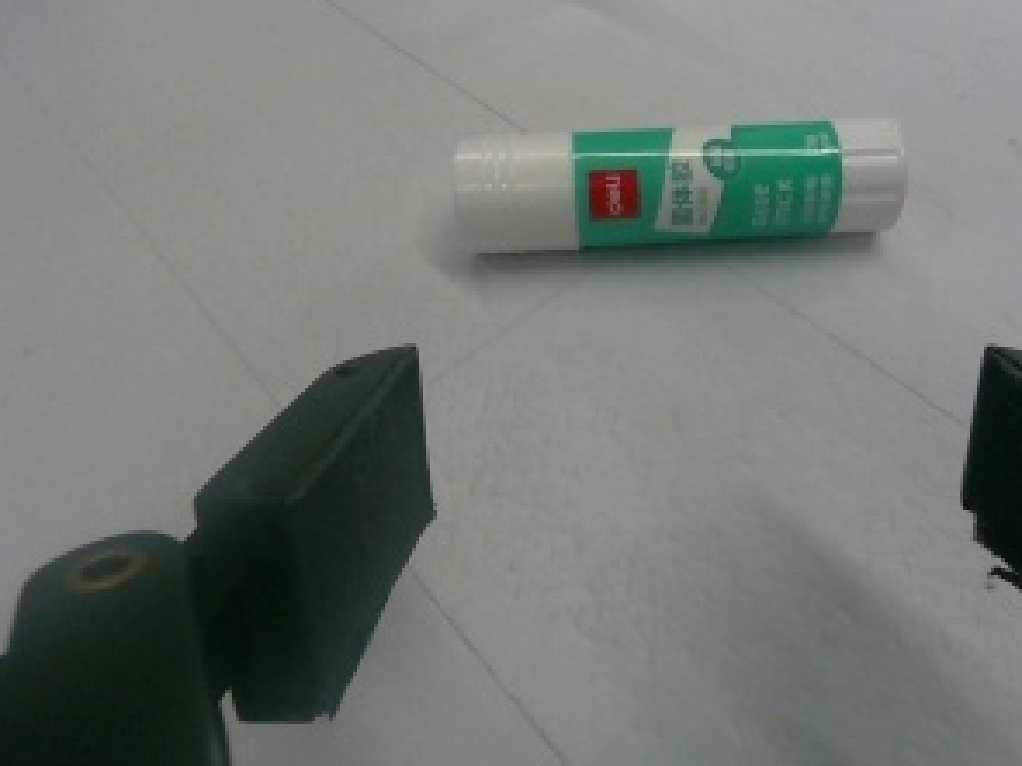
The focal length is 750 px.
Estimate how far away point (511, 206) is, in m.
0.16
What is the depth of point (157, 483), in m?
0.14
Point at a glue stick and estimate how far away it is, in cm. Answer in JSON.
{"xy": [587, 188], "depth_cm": 15.8}
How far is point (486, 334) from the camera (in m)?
0.16
